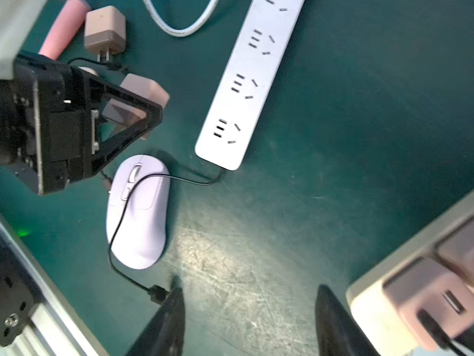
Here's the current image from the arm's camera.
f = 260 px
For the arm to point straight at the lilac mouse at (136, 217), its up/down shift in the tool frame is 75 mm down.
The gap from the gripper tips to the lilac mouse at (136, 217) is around 197 mm.
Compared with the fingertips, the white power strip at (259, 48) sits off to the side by 7 mm to the right.
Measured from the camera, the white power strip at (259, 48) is 247 mm away.
